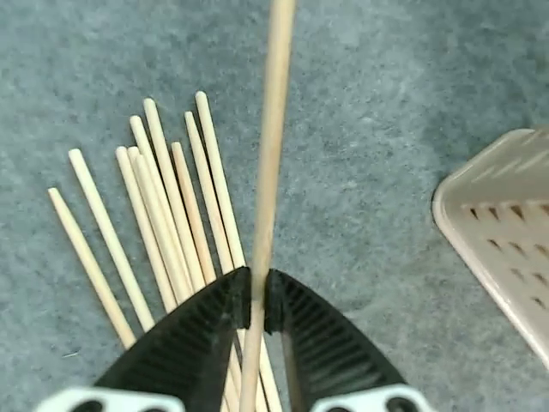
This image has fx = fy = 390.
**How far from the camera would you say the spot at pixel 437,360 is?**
7.7 inches.

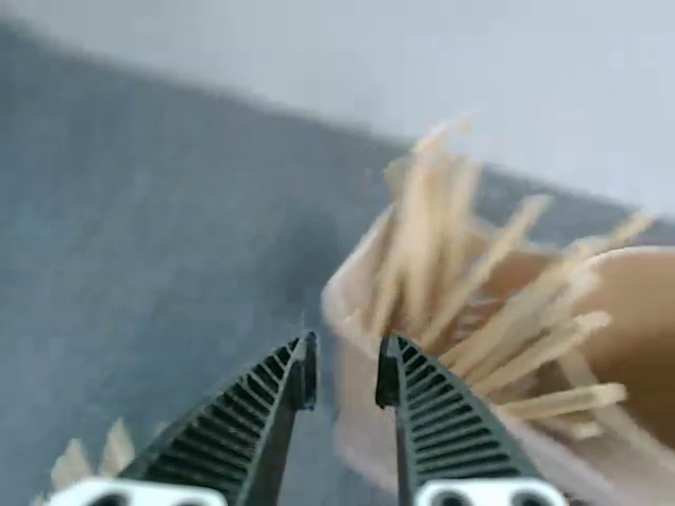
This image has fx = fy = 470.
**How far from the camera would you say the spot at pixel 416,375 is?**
4.3 inches.

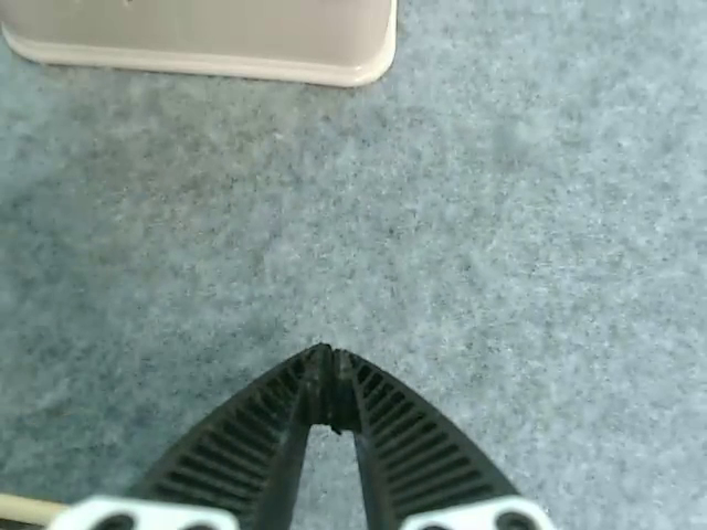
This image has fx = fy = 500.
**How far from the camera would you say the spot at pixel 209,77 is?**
7.1 inches.

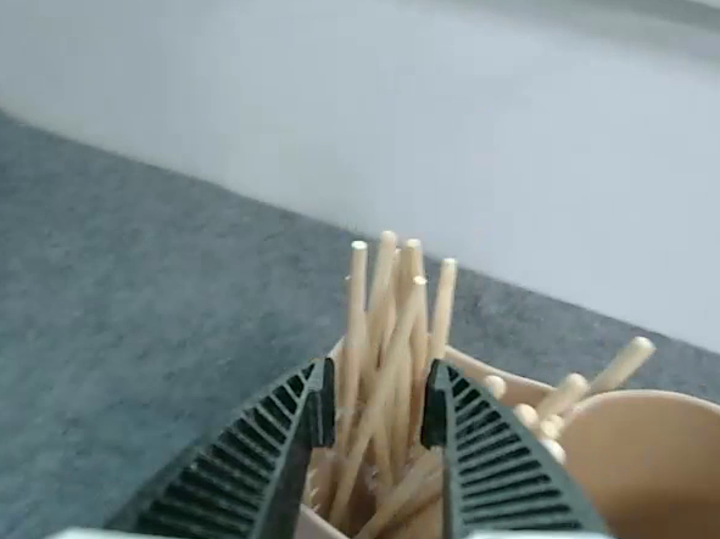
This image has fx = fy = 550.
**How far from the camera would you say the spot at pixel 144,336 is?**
14.4 inches.

